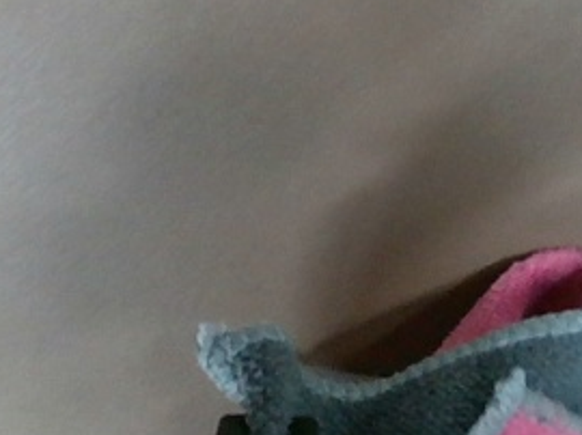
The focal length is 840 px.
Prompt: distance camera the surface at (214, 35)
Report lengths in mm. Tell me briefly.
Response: Around 190 mm.

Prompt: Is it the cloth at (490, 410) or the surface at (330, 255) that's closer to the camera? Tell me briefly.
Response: The nearer one is the cloth at (490, 410).

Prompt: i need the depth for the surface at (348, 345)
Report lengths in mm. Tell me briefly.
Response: About 229 mm from the camera.

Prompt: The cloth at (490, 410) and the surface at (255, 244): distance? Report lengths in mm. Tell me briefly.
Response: Estimated: 74 mm.

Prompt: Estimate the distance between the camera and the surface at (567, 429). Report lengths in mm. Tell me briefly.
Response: It's roughly 181 mm from the lens.

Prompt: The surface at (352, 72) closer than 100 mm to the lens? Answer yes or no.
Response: no

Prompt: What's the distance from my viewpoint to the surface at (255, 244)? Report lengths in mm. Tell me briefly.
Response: It's 216 mm away.

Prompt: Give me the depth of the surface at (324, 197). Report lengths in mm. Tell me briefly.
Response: I'd estimate 208 mm.

